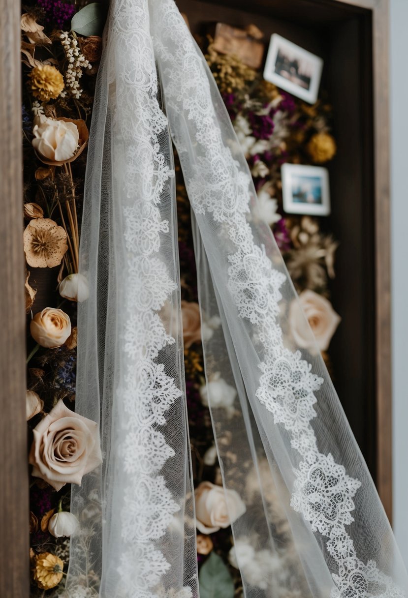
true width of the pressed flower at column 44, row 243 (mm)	47
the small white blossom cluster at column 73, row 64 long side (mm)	67
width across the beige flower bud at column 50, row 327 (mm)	38
